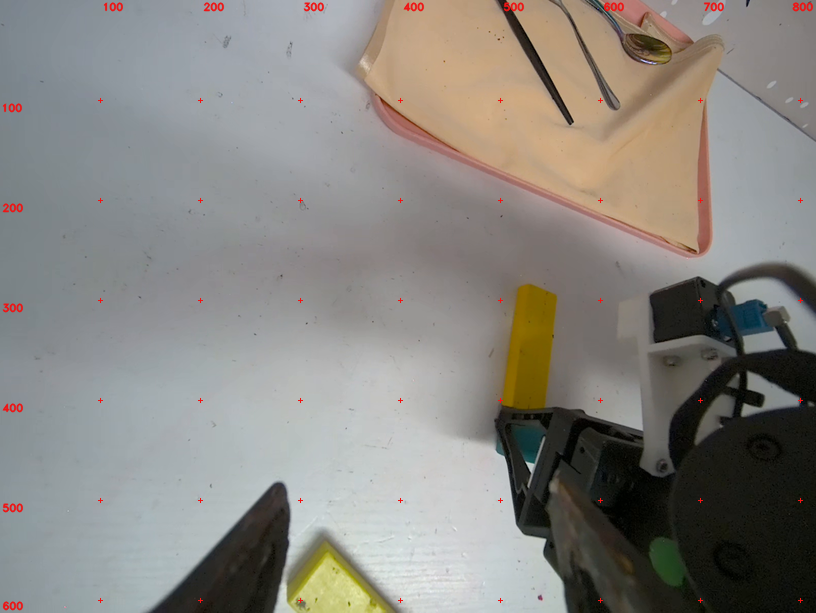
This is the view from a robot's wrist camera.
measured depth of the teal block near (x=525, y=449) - 219 millimetres.
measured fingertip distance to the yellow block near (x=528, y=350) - 185 millimetres.
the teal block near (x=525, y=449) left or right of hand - Right.
